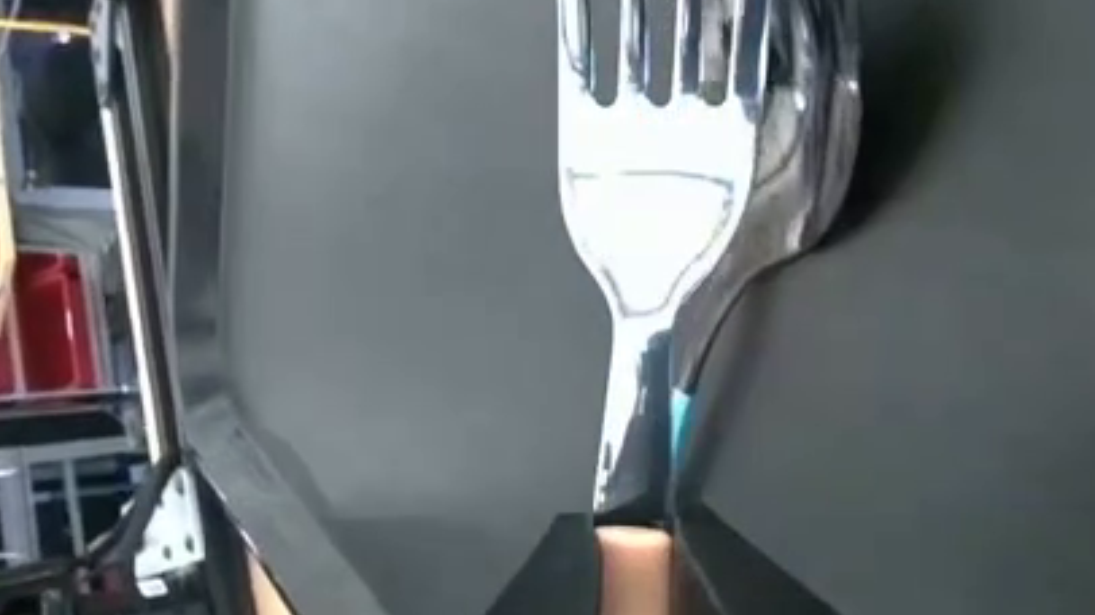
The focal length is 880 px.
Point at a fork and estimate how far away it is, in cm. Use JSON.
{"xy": [656, 160], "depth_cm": 10.1}
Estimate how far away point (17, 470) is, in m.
2.87
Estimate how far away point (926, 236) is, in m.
0.14
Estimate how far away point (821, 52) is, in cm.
12.9
